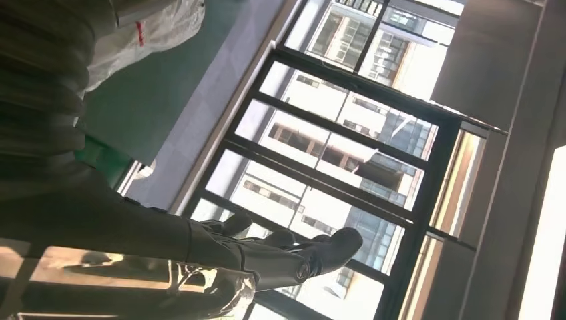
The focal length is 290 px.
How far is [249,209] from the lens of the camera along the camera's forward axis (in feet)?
8.950

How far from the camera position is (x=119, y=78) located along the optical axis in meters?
0.490

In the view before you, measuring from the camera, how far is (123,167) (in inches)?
25.56
